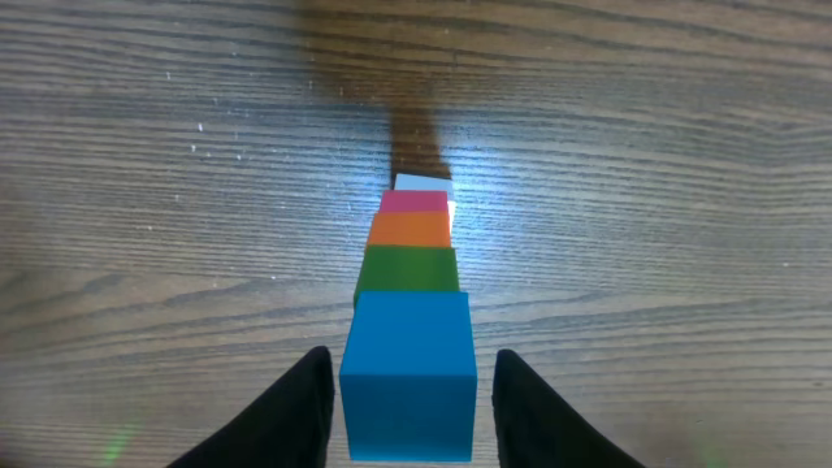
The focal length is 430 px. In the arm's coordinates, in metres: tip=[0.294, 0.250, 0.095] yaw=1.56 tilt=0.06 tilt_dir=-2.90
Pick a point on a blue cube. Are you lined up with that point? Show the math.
Blue cube: pixel (406, 389)
Spot straight below the gripper: (415, 369)
Offset right in the image ≈ -0.001 m
Offset up in the image ≈ 0.010 m (measured parallel to the ground, though from here the point appears below the landing spot)
Image right, in the arm's axes = (cos(yaw), sin(yaw)) = (cos(1.56), sin(1.56)) = (0.011, 1.000)
Image up, in the arm's axes = (-sin(yaw), cos(yaw)) = (-1.000, 0.011)
Move = offset right * image right + offset up * image up = -0.001 * (0.011, 1.000) + 0.010 * (-1.000, 0.011) = (-0.010, -0.001) m
Goal = tip + move = (0.294, 0.250) + (-0.010, -0.001) = (0.284, 0.249) m
Length of the move = sqrt((-0.010)^2 + (-0.001)^2) = 0.010 m
Lined up (within 0.02 m)? 0.010 < 0.02, so yes
